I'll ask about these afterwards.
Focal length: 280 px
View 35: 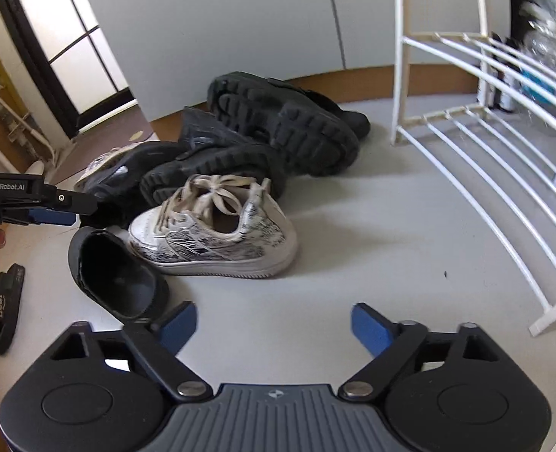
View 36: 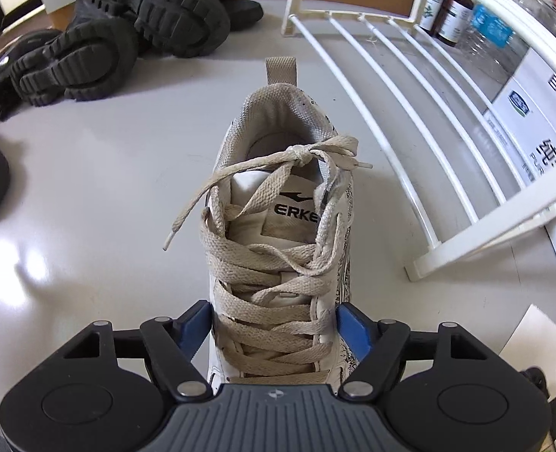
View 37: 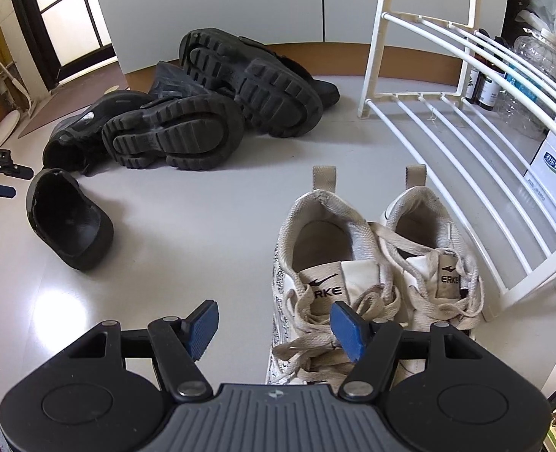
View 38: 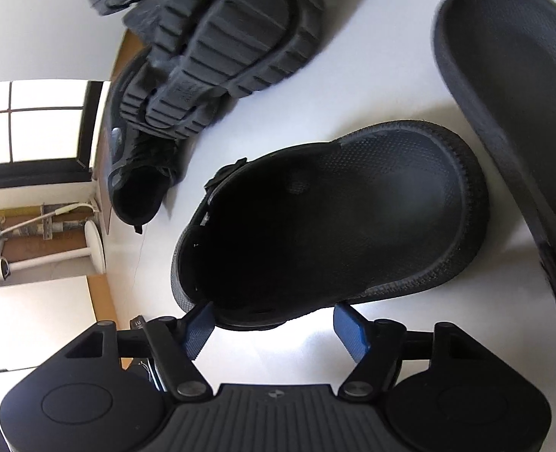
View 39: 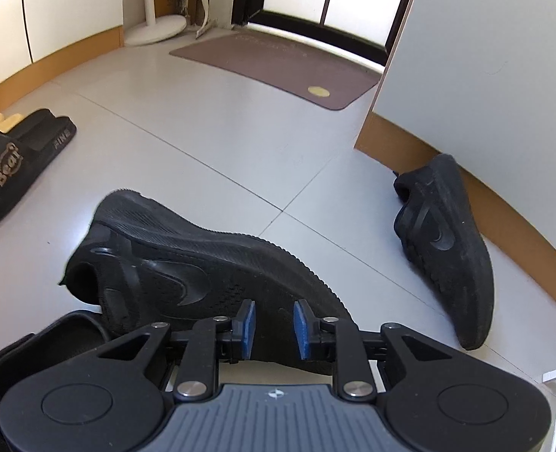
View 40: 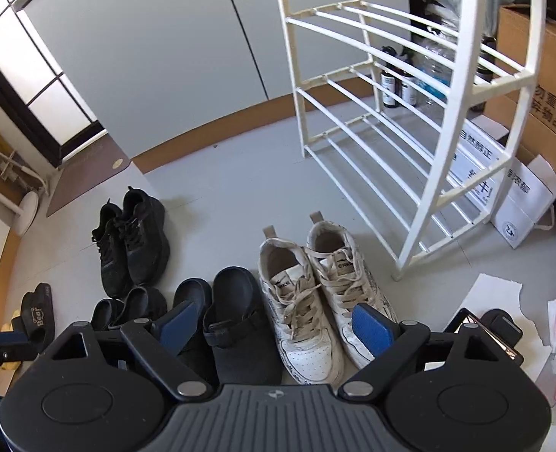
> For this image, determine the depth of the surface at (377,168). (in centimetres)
67.2 cm
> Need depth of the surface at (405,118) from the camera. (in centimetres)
75.4 cm
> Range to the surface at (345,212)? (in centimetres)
62.5 cm
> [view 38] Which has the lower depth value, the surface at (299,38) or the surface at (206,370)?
The surface at (299,38)
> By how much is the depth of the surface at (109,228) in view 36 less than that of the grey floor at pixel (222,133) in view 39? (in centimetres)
23.6 cm
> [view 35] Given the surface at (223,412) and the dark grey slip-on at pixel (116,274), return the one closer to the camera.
The surface at (223,412)
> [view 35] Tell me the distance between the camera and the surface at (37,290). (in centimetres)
48.9 cm
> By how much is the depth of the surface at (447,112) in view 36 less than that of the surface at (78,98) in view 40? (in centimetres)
74.9 cm
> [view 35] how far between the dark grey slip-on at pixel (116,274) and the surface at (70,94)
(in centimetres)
114.2 cm
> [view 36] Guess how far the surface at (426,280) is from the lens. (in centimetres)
23.5 cm
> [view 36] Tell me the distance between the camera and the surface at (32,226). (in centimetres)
23.6 cm
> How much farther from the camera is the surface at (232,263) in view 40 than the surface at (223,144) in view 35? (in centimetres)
15.3 cm
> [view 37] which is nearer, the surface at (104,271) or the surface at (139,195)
The surface at (104,271)
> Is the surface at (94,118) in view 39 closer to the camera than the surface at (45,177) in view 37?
No
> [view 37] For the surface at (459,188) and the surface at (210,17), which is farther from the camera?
The surface at (210,17)
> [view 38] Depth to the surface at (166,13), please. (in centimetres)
15.0 cm
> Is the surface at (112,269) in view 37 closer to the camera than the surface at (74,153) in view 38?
Yes
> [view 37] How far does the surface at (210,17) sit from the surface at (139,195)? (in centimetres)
41.4 cm
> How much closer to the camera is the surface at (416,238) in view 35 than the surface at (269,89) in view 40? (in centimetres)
40.8 cm
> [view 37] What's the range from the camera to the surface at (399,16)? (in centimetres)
33.3 cm
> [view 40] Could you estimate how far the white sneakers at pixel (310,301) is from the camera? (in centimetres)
43.5 cm
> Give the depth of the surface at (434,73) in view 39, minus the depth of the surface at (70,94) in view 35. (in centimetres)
-64.2 cm
